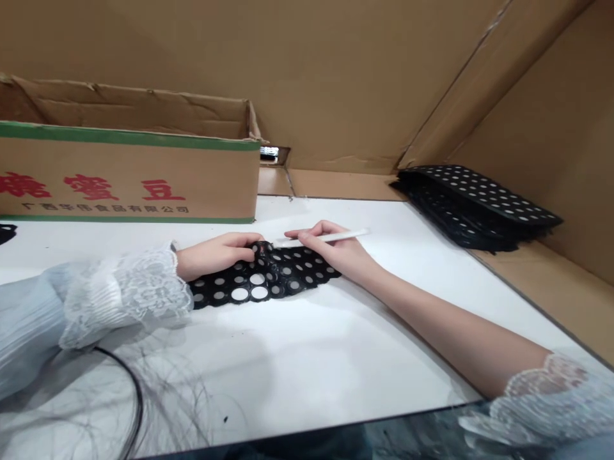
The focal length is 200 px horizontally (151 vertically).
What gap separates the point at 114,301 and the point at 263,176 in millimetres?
441

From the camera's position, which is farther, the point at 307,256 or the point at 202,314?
the point at 307,256

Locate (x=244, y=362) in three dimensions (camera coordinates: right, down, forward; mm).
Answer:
(-55, 156, 167)

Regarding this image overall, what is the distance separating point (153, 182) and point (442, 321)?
0.37 m

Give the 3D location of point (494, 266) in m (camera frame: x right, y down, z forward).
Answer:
(0.290, 0.078, 0.357)

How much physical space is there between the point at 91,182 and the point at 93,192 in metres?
0.02

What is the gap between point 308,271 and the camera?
10.29 inches

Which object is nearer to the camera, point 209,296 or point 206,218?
point 209,296

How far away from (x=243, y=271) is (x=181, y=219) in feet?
0.48

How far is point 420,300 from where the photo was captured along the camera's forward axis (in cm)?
21.6

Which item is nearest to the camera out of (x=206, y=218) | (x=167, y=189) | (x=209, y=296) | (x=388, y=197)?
(x=209, y=296)

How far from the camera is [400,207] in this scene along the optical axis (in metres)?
0.47

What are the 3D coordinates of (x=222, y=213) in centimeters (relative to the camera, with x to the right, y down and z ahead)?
(-13.3, -3.3, 30.0)

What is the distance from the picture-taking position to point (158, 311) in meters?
0.15

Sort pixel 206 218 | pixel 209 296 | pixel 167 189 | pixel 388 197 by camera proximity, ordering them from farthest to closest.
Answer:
pixel 388 197 → pixel 206 218 → pixel 167 189 → pixel 209 296

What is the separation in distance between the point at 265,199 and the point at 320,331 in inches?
12.63

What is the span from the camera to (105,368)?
0.460 ft

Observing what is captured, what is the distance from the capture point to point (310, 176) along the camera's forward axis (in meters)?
0.54

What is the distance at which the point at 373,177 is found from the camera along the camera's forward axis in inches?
23.46

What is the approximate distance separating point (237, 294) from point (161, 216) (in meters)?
0.19

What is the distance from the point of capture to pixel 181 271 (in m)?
0.18

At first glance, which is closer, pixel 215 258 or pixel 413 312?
pixel 215 258

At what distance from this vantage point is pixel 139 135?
18.3 cm
